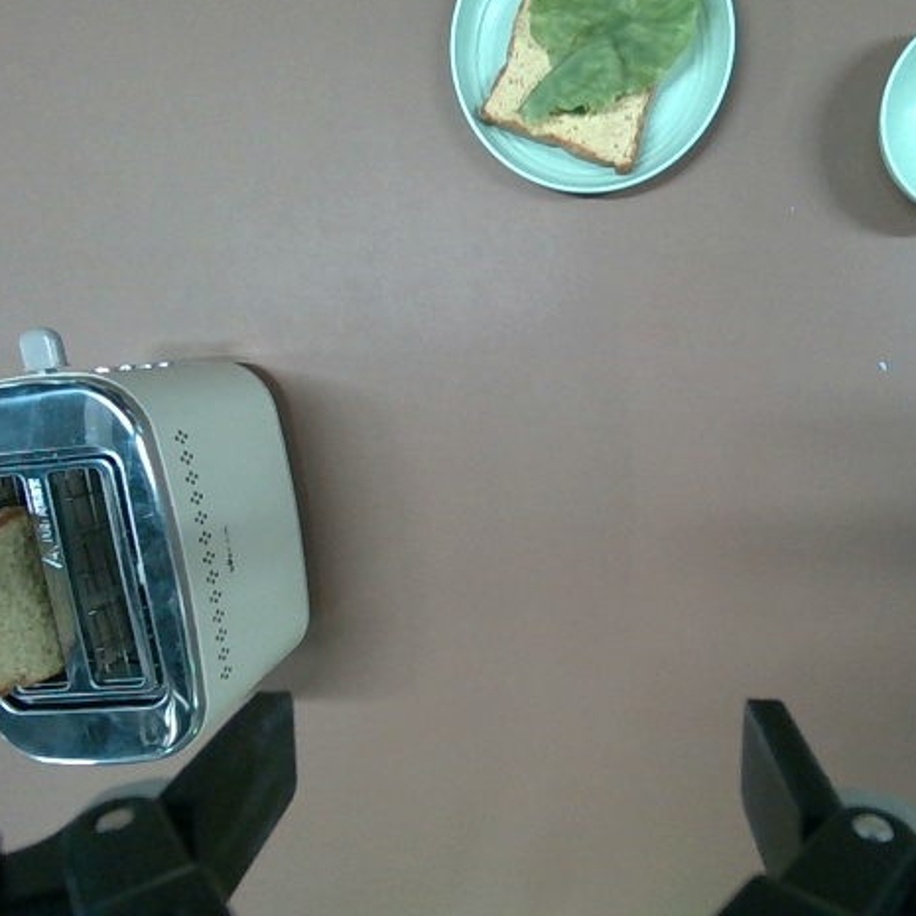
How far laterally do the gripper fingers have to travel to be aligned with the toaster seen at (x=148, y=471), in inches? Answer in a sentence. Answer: The horizontal offset in the image from the tool tip to the toaster seen at (x=148, y=471) is 9.4 inches to the left.
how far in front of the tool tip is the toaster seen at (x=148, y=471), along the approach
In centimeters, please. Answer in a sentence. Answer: Moving straight along its axis, the tool tip reaches the level of the toaster seen at (x=148, y=471) after 28.9 centimeters.
